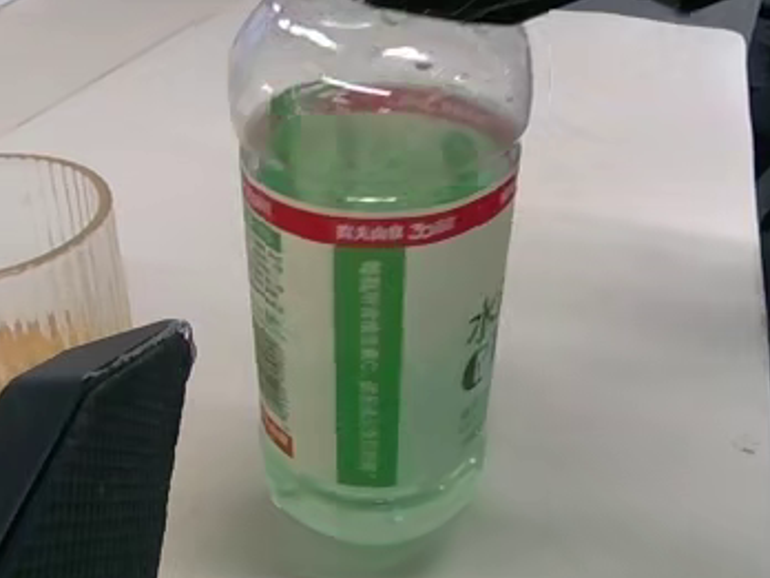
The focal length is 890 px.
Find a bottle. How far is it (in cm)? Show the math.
Position in the image: (341, 328)
Edge pixels: (240, 135), (521, 135)
Apparent size = 521 - 240 = 281 px
Physical size ≈ 5.8 cm
Depth = focal length × physical size / apparent size = 890 × 5.8 / 281 = 18.4 cm
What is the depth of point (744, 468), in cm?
28.1
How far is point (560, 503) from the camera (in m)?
0.265
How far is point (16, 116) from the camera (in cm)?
49.2
